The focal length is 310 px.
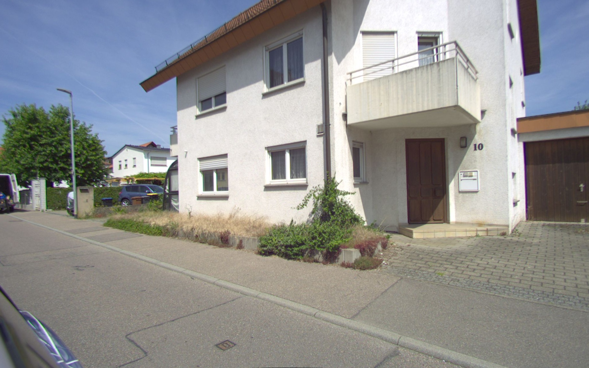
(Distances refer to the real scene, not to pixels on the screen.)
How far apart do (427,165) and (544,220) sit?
151 inches

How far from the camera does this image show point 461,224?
24.6 feet

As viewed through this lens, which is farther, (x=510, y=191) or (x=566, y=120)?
(x=566, y=120)

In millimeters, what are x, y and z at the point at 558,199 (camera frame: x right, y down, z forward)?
(7351, 430, 8385)

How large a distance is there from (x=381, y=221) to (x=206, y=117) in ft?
20.6

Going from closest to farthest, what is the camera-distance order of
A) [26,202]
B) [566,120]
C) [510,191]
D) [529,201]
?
[510,191]
[566,120]
[529,201]
[26,202]

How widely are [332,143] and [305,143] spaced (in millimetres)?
830

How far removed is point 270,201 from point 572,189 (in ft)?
26.6

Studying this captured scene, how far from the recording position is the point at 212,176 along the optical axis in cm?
1064

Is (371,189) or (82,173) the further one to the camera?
(82,173)

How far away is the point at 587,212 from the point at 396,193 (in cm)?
518

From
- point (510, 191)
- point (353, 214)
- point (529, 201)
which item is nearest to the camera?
point (353, 214)

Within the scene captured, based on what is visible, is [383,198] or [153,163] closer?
[383,198]

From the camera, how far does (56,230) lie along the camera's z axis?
11.7 metres

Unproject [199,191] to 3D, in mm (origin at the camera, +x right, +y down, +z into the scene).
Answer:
(-3082, 285, 10454)

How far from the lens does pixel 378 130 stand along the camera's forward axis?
8017 mm

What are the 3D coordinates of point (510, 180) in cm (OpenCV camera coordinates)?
(503, -5, 698)

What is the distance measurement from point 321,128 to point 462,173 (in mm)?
3717

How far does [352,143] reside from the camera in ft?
24.2

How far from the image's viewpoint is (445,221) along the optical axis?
7.74 m

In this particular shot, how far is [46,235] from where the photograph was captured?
10616 millimetres

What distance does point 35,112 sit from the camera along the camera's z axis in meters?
23.8

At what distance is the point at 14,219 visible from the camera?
1702 centimetres
